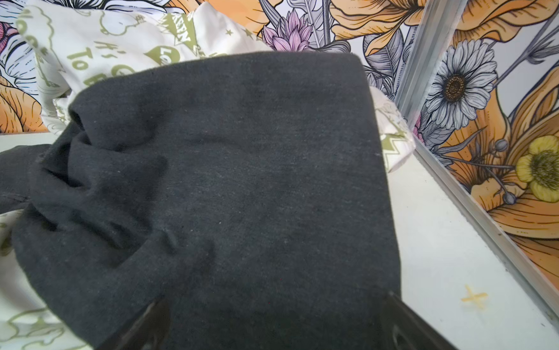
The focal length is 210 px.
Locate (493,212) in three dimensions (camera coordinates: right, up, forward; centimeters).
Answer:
(29.0, -4.7, 29.5)

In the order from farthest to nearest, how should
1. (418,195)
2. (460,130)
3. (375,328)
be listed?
(460,130) → (418,195) → (375,328)

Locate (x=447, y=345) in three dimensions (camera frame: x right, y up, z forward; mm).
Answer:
(52, -49, 65)

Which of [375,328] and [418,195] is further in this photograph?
[418,195]

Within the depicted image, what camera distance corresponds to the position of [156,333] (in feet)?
0.261

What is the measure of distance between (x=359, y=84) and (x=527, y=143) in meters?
0.273

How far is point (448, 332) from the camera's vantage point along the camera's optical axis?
0.163 metres

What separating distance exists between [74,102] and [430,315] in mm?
295

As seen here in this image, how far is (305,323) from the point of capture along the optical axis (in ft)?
0.359

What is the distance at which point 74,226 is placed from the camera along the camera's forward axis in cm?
12.8

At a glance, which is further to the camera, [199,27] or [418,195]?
[418,195]

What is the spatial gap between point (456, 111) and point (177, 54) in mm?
403

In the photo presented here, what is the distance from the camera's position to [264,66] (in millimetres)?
124

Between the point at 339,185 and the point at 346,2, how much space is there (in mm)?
353

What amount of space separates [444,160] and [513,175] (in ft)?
0.350

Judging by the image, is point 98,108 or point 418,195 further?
point 418,195

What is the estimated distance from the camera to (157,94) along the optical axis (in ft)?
0.433

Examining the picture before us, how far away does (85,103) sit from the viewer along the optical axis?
0.132 meters

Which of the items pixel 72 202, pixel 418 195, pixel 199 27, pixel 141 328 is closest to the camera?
pixel 141 328

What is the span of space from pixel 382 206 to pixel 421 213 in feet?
0.545

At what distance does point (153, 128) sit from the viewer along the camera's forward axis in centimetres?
14.8

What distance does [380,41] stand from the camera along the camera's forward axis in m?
0.387

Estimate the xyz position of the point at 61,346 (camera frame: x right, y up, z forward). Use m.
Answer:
(-0.104, -0.076, 0.096)
